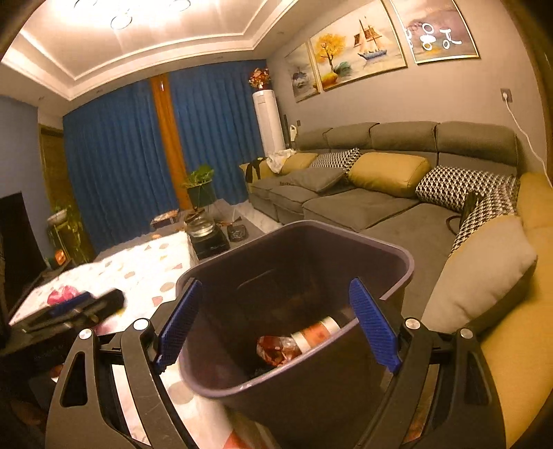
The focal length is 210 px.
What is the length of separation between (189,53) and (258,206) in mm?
2499

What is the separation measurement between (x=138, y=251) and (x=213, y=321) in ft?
1.276

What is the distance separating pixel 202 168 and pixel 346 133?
140.7 cm

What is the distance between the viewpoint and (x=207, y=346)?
0.706 ft

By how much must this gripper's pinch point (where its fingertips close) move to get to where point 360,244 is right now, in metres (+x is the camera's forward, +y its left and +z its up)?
(0.108, -0.099, 0.014)

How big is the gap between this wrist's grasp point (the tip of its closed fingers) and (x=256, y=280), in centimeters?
21.4

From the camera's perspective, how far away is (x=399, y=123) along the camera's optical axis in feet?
4.491

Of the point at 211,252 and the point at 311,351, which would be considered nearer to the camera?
the point at 311,351

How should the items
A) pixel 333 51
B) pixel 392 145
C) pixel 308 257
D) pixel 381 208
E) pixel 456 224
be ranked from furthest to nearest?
pixel 333 51 > pixel 392 145 > pixel 381 208 > pixel 456 224 > pixel 308 257

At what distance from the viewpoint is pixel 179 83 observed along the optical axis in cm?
251.2

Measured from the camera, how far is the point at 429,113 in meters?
1.162

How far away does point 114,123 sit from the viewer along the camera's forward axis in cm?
225.0

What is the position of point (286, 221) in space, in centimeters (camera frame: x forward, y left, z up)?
(197.4, -9.9, 3.2)

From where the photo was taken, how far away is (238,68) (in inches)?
110.43

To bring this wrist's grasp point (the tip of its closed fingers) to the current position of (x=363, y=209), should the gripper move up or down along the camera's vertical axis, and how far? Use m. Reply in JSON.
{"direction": "up", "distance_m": 0.131}

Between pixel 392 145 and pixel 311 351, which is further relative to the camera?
pixel 392 145

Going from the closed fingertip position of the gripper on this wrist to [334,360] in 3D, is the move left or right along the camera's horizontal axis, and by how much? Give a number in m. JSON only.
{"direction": "right", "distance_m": 0.042}

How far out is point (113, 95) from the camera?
6.870 ft

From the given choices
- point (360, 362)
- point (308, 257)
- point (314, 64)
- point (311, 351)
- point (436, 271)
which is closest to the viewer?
point (311, 351)

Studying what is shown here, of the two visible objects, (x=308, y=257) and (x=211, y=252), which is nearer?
(x=308, y=257)

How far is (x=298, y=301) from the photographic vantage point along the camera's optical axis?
360 mm

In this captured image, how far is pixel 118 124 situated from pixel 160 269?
3.235 meters

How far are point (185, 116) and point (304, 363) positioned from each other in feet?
11.169

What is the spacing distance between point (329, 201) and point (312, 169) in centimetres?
62.4

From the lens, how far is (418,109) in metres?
1.230

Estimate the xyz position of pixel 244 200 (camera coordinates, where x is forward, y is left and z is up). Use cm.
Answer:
(340.5, 50.1, 39.6)

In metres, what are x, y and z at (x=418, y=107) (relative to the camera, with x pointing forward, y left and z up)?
(1.228, -1.141, 0.940)
